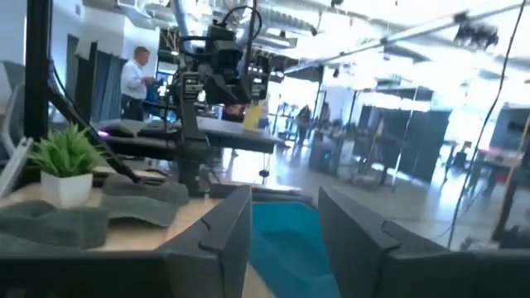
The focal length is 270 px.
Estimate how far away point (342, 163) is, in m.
4.31
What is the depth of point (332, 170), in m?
4.37
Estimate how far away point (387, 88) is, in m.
3.98
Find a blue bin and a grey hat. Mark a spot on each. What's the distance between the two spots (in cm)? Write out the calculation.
Blue bin: at (290, 284), depth ≈ 36.7 cm
Grey hat: at (34, 222), depth ≈ 38.6 cm
Offset in the image plane ≈ 37.7 cm
Depth offset = 38.6 − 36.7 = 1.9 cm
Distance = √(offset in the image plane² + depth offset²) = √(37.7² + 1.9²) = 37.7 cm
